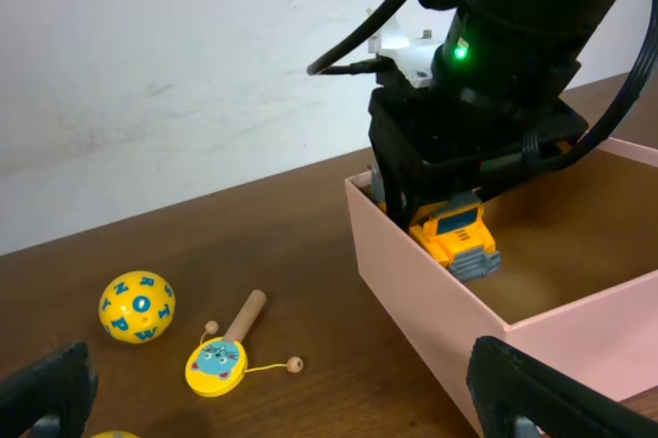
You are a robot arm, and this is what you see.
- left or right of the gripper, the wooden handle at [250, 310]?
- Going by the photo, left.
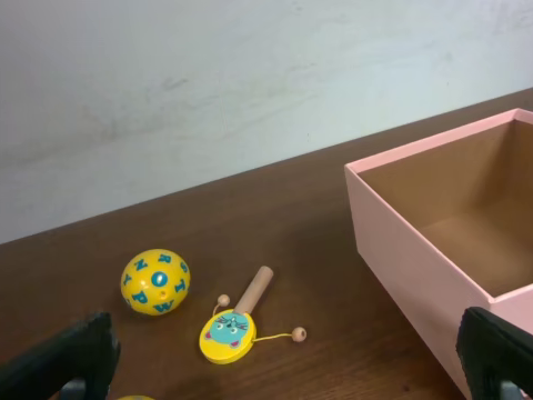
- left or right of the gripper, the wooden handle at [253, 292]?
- Going by the photo, left.
